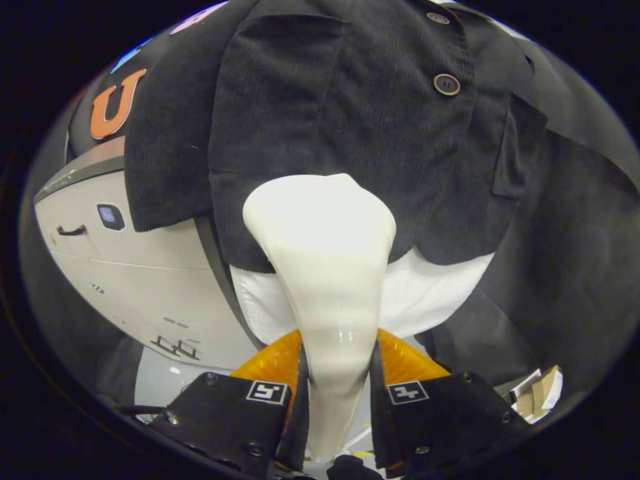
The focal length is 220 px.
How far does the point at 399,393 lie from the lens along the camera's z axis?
0.057 metres

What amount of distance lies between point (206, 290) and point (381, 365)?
0.877 ft

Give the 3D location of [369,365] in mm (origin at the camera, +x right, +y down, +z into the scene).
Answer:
(25, 79, 99)

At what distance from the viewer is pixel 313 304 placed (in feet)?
0.357

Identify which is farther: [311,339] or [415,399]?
[311,339]

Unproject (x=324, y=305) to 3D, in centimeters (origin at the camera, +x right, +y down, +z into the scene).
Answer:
(0.2, 3.8, 10.8)

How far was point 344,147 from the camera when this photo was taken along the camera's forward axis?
121 millimetres

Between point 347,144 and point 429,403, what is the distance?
0.498ft

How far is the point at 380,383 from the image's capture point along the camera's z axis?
0.235 ft

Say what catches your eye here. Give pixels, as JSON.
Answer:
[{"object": "dark jacket", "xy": [337, 107]}, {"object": "garment steamer", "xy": [327, 280]}]

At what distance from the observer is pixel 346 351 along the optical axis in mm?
99

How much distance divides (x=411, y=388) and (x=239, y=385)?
6.7 centimetres

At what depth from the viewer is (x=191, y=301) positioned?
11.30 inches

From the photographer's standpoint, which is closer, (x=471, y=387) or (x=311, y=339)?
(x=471, y=387)

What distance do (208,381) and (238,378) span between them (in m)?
0.014

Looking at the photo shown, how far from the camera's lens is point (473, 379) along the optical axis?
5.5 centimetres

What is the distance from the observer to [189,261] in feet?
0.745
